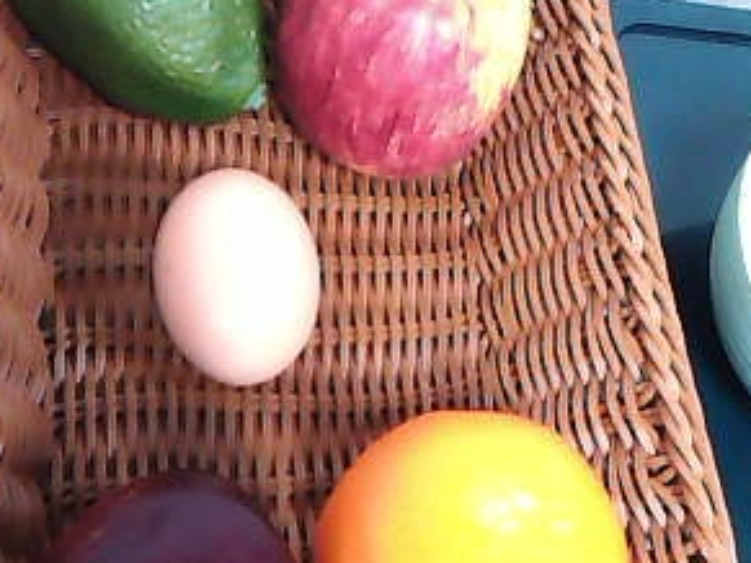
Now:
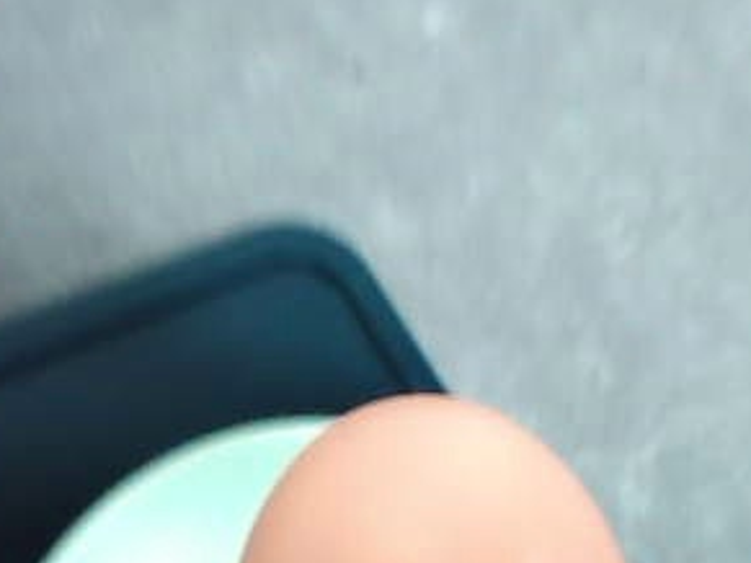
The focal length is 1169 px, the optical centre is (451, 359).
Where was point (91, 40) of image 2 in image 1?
out of view
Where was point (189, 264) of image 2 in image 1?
out of view
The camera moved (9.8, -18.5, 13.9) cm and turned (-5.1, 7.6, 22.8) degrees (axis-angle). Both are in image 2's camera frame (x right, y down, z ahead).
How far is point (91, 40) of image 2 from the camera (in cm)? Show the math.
Match in image 1: out of view, so can't triangulate
Depth by eye: about 36.5 cm
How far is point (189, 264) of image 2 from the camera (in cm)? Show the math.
Match in image 1: out of view, so can't triangulate
Depth by eye: about 33.3 cm
